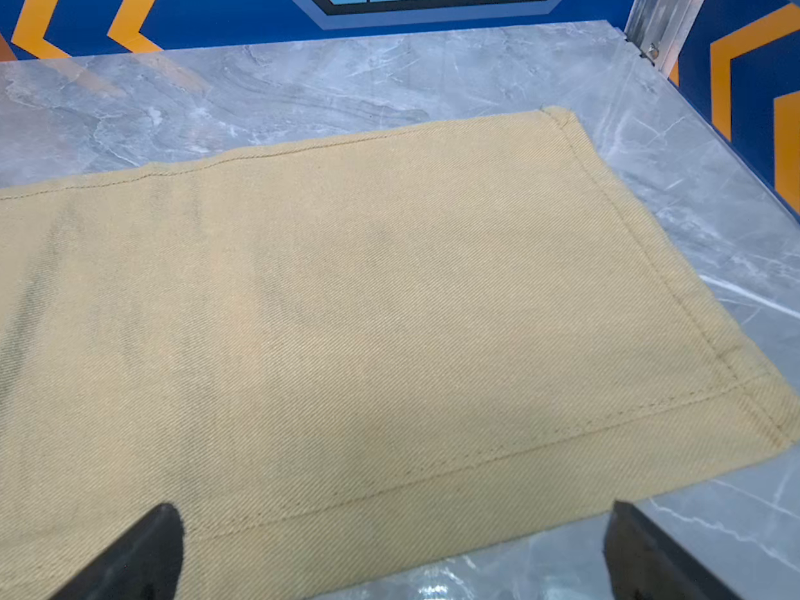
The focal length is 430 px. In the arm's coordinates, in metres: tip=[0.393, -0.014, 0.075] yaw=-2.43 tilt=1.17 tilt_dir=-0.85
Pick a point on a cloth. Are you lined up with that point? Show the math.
Cloth: pixel (387, 345)
Where the gripper would land if lowered straight down: (400, 576)
Error right in the picture ≈ -0.007 m
Error up in the picture ≈ 0.082 m
Picture right, in the arm's axes = (cos(yaw), sin(yaw)) = (cos(-2.43), sin(-2.43)) = (-0.757, -0.653)
Picture up, in the arm's axes = (-sin(yaw), cos(yaw)) = (0.653, -0.757)
Move = error right × picture right + error up × picture up = -0.007 × (-0.757, -0.653) + 0.082 × (0.653, -0.757) = (0.059, -0.058) m
Target = tip + move = (0.393, -0.014) + (0.059, -0.058) = (0.452, -0.072) m
Distance to move = √(0.059² + (-0.058)²) = 0.083 m
Lined up (within 0.02 m)? 0.083 ≥ 0.02, so no
